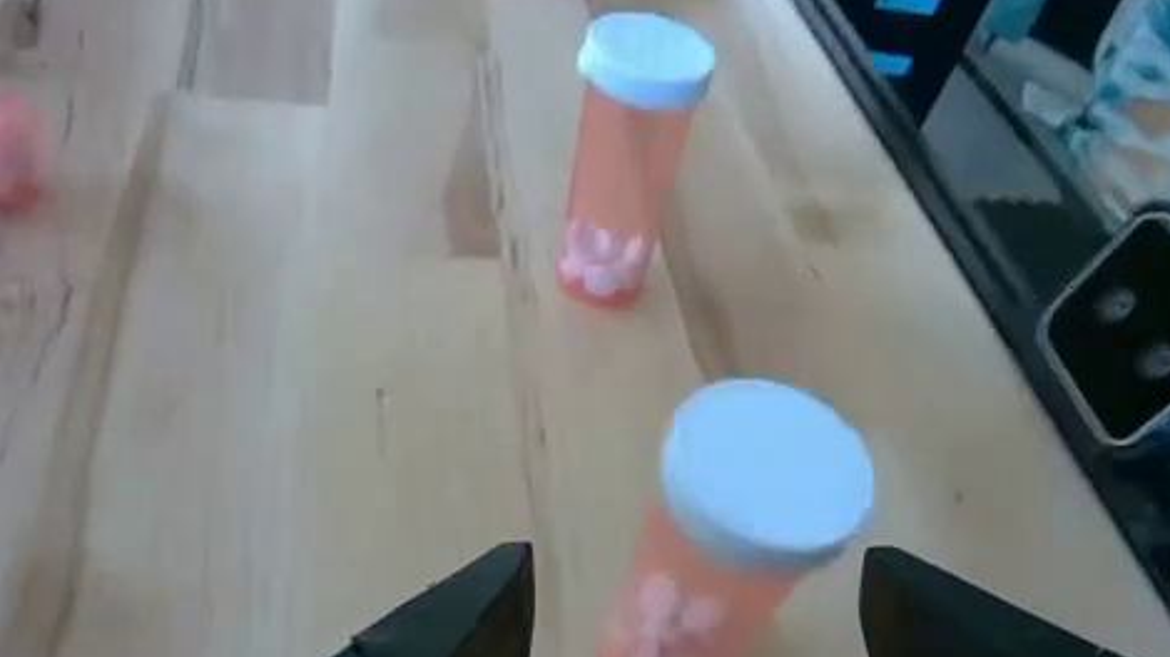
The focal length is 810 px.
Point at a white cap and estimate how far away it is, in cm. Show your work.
Position in the image: (648, 60)
Opposite edges: (585, 40), (708, 81)
Apparent size = √((708 - 585)² + (81 - 40)²) = 130 px
Actual size ≈ 2.6 cm
Depth = focal length · actual size / apparent size = 810 · 2.6 / 130 = 16.2 cm
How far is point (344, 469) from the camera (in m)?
0.16
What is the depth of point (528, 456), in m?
0.17
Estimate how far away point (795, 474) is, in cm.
10.0
